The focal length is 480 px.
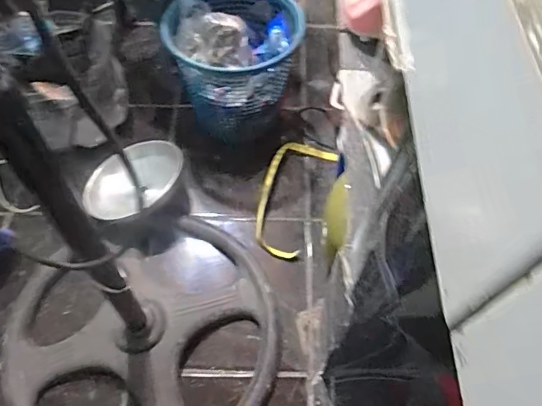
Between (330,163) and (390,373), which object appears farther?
(330,163)

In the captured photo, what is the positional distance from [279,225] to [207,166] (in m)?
0.23

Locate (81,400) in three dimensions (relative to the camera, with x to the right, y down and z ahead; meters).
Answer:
(-0.312, 0.325, 0.776)

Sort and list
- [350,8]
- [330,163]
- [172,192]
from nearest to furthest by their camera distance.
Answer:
[350,8], [172,192], [330,163]

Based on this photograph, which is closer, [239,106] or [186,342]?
[186,342]

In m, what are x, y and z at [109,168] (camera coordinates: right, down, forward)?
(-0.342, -0.073, 1.000)

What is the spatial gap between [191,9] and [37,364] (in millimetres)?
709

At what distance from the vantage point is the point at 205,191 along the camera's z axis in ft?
3.31

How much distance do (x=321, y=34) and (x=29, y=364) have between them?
1041 millimetres

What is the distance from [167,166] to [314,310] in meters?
0.44

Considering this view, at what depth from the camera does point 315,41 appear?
1.29 meters

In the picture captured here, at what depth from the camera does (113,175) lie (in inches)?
39.57

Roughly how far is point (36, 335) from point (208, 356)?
30.8 centimetres

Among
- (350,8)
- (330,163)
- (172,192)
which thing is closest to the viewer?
(350,8)

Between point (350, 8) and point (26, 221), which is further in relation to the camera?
point (26, 221)

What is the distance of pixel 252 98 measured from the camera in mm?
962

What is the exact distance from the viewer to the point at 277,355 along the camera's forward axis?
0.83 metres

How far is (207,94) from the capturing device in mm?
936

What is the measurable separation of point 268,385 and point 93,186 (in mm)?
533

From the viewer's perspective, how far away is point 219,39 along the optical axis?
2.965 ft

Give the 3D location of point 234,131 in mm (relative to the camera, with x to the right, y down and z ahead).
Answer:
(-87, -170, 1127)

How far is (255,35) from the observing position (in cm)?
103.4

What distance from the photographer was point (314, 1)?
1.36m
